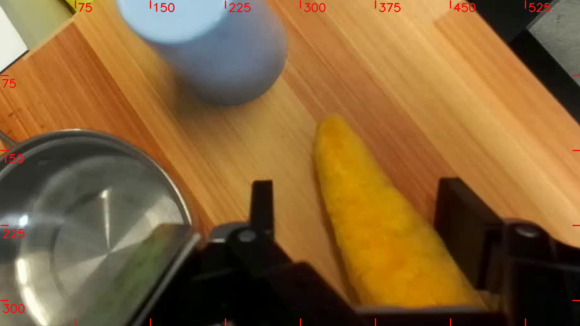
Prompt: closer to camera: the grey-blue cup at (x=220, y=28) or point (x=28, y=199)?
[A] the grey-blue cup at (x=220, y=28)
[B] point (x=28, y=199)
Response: [A] the grey-blue cup at (x=220, y=28)

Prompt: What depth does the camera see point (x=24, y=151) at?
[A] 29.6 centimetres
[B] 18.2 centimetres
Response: [B] 18.2 centimetres

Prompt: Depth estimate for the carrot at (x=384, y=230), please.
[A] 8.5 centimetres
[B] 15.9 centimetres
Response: [B] 15.9 centimetres

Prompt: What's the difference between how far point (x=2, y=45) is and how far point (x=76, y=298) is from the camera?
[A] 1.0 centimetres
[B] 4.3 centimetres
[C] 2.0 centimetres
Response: [B] 4.3 centimetres

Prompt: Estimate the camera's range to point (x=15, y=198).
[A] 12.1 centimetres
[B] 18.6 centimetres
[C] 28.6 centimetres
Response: [B] 18.6 centimetres

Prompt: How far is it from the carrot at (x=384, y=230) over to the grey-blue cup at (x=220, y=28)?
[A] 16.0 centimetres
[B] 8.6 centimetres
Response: [B] 8.6 centimetres

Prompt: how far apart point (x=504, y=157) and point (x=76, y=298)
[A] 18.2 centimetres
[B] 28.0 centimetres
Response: [A] 18.2 centimetres

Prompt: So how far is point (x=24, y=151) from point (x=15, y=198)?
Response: 2.1 centimetres.

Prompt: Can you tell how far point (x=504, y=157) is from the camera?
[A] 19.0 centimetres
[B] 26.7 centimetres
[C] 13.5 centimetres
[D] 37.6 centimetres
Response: [A] 19.0 centimetres

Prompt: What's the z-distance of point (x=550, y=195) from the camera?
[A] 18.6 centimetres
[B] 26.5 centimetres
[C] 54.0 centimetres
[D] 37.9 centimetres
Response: [A] 18.6 centimetres

